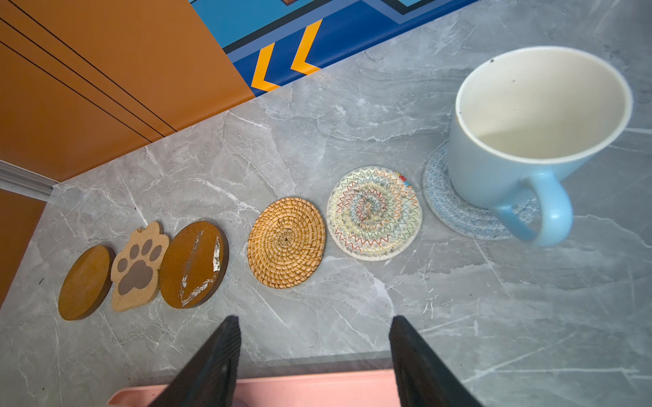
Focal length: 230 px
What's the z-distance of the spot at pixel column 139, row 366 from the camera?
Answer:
~11.5 in.
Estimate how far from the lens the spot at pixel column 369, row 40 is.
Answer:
~15.2 in.
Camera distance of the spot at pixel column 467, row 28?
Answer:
~12.4 in.
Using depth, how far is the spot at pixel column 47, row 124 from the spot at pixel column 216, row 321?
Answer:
~20.9 in.
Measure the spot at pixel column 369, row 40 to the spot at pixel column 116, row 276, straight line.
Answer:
~21.4 in.
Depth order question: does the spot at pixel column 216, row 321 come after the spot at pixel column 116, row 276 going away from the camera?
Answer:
No.
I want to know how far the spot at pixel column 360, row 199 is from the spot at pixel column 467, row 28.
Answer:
~10.8 in.
